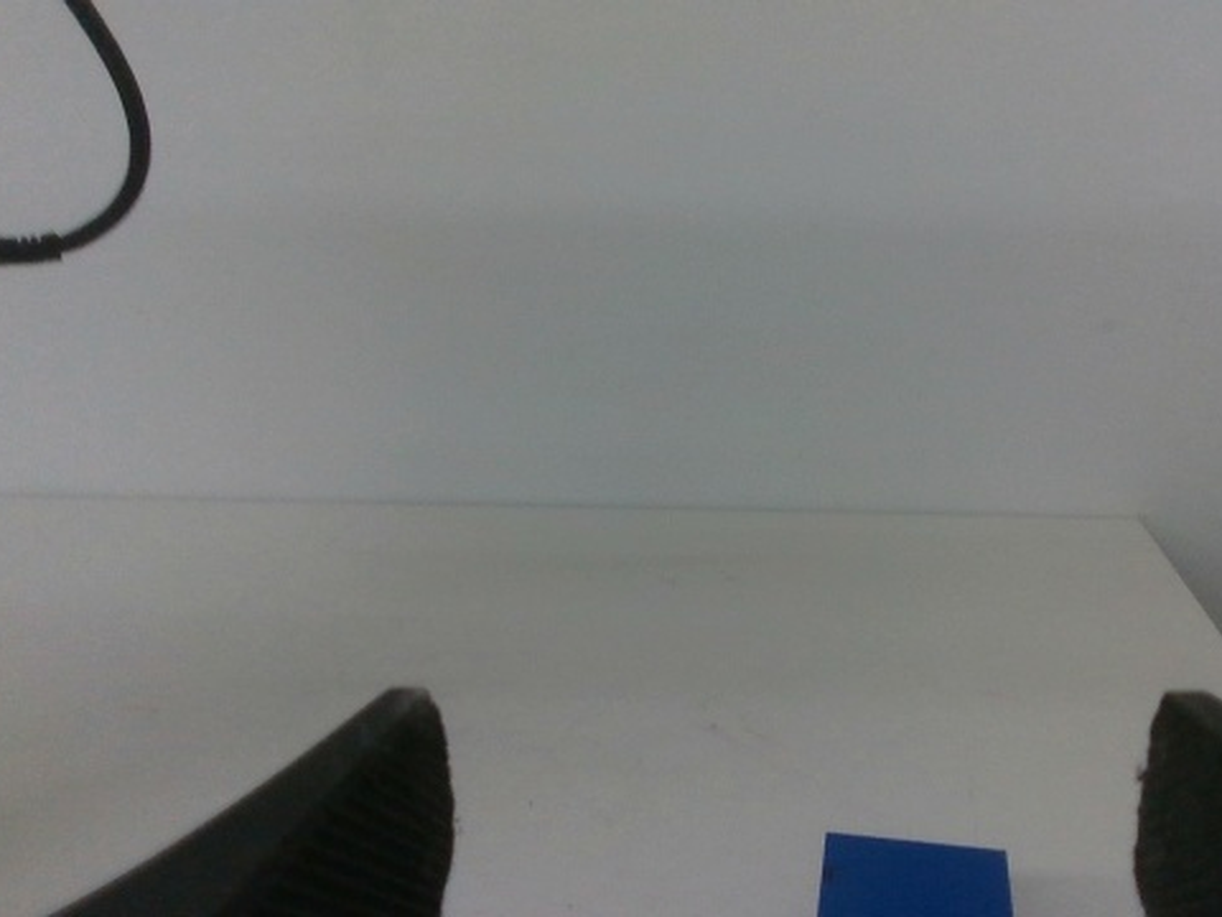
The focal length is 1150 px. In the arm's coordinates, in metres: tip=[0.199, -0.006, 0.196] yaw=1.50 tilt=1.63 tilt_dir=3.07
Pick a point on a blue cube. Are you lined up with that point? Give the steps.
Blue cube: at (917, 874)
Where the gripper would land, going straight down: below the image
Offset right in the image: about 0.044 m
Offset up in the image: about 0.176 m
Image right, in the arm's axes = (cos(yaw), sin(yaw)) = (cos(1.50), sin(1.50)) = (0.071, 0.997)
Image up, in the arm's axes = (-sin(yaw), cos(yaw)) = (-0.997, 0.071)
Move = offset right * image right + offset up * image up = 0.044 * (0.071, 0.997) + 0.176 * (-0.997, 0.071) = (-0.172, 0.056) m
Target = tip + move = (0.199, -0.006) + (-0.172, 0.056) = (0.027, 0.050) m
Distance to move = sqrt((-0.172)^2 + 0.056^2) = 0.181 m
Lined up (within 0.02 m)? 0.181 >= 0.02, so no
